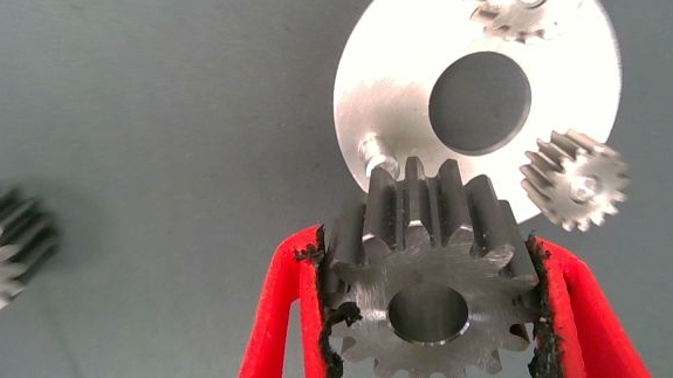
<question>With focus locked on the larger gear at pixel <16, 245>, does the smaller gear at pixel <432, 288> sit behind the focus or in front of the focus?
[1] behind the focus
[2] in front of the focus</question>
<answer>2</answer>
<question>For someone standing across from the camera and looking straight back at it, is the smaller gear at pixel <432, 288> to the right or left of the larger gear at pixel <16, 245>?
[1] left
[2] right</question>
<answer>1</answer>
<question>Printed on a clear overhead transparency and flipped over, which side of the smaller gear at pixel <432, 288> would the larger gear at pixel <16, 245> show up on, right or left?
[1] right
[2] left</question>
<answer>1</answer>
